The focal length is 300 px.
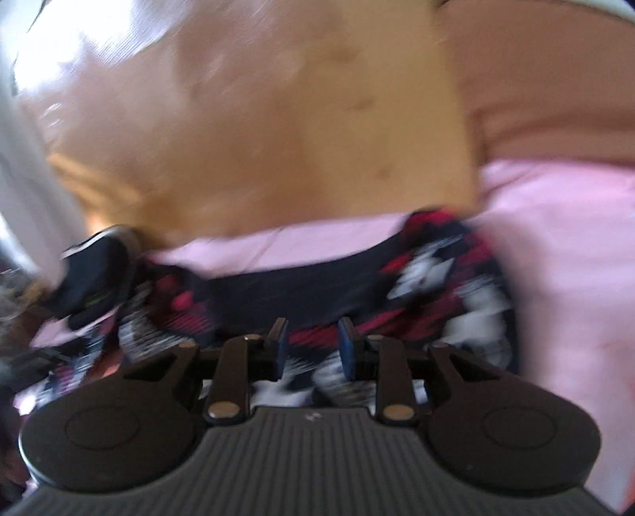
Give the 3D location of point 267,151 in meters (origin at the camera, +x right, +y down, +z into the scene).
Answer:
(-0.047, -0.107, 0.251)

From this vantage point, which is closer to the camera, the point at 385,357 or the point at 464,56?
the point at 385,357

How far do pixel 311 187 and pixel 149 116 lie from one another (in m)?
0.201

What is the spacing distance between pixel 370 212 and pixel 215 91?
182 mm

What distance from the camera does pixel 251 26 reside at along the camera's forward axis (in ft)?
0.569

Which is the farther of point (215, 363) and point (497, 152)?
point (497, 152)

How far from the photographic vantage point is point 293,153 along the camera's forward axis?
24.5 cm

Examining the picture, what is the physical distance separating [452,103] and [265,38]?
0.154 metres

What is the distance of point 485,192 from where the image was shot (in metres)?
0.204

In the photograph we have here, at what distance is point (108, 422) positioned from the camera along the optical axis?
4.5 centimetres

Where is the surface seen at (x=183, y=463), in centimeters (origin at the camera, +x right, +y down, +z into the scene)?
(-2.4, 3.5, 4.0)

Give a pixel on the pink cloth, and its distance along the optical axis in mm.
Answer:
(556,278), 158 mm

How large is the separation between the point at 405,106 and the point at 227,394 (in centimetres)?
21.2

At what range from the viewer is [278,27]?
0.171 meters

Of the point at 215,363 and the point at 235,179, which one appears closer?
the point at 215,363

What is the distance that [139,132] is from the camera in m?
0.265

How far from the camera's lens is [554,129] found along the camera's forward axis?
0.507 feet

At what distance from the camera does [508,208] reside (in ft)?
0.666
